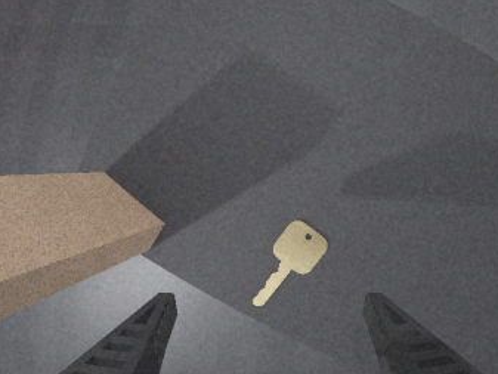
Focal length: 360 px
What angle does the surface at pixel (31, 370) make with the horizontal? About 0 deg
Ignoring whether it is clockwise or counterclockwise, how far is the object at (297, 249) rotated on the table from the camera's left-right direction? About 54 deg
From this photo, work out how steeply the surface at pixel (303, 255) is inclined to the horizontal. About 0 deg
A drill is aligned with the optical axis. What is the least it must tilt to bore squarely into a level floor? About 12 deg
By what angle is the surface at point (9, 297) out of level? About 90 deg
